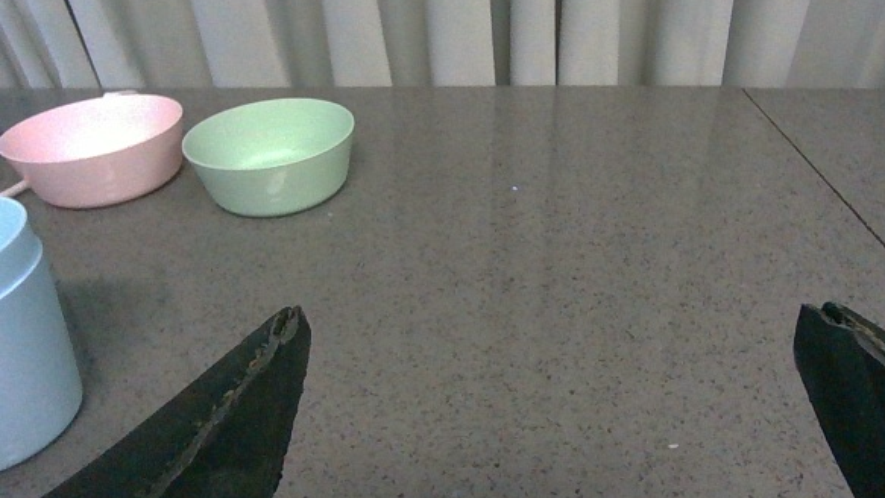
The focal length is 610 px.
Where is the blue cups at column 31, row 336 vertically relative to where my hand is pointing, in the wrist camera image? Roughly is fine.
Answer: Down by 10cm.
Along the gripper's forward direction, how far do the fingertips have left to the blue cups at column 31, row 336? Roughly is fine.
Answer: 10cm.
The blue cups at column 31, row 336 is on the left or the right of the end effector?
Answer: Left.
